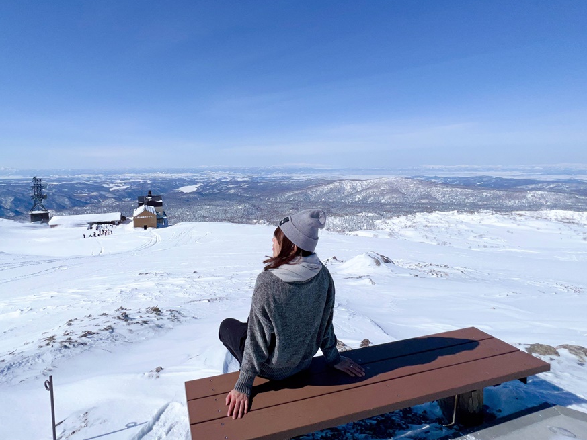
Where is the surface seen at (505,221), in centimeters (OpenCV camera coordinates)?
(2582, 12, 4345)

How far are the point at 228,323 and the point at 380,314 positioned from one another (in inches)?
215

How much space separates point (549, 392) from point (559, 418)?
1.90 feet

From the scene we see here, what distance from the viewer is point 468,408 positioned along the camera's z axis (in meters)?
3.01

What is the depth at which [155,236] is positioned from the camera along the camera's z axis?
27808mm

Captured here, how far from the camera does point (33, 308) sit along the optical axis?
7.58m

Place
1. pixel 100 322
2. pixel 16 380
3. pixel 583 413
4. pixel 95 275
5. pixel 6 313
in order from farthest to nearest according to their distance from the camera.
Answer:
pixel 95 275 > pixel 6 313 > pixel 100 322 > pixel 16 380 > pixel 583 413

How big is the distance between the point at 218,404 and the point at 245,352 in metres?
0.43

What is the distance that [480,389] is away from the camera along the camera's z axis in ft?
9.64

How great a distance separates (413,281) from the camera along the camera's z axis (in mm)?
12155

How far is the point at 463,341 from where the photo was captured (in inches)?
139

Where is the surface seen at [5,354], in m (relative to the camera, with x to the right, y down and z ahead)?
(-4.77, 2.24, 4.66)

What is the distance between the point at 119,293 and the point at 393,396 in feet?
29.3

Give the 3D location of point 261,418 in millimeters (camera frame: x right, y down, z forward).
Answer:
(-244, 1340, 2166)

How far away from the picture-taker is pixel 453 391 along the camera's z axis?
270 centimetres

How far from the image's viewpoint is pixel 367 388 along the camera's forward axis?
2612mm

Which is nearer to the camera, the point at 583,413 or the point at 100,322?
the point at 583,413

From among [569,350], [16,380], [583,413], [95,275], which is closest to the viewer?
[583,413]

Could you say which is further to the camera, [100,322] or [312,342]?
[100,322]

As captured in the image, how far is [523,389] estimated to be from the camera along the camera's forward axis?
3557 mm

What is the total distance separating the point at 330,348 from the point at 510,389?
6.59ft

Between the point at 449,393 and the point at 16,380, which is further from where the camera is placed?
the point at 16,380

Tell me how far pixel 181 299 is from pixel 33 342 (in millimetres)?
3648
